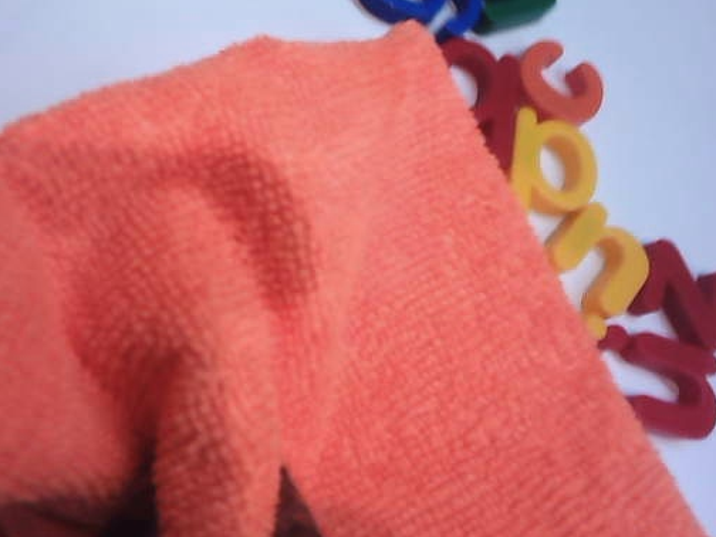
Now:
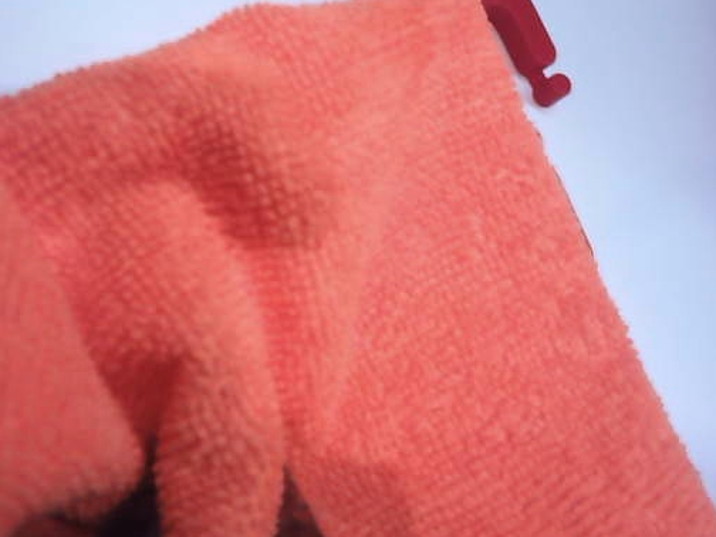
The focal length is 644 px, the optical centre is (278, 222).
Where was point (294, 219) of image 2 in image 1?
moved
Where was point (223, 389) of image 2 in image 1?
moved
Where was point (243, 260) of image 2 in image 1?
moved
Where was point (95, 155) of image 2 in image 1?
moved
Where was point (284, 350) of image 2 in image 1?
moved
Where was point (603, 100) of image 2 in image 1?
out of view
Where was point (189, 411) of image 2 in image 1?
moved
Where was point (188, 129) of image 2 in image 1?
moved
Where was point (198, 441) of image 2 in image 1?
moved
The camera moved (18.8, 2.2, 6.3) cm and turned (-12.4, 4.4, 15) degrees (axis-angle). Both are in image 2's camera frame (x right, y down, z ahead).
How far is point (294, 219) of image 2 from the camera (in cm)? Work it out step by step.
Match in image 1: it moved, so can't triangulate
Depth ≈ 10.3 cm
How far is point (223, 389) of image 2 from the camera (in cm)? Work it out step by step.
Match in image 1: it moved, so can't triangulate
Depth ≈ 9.1 cm
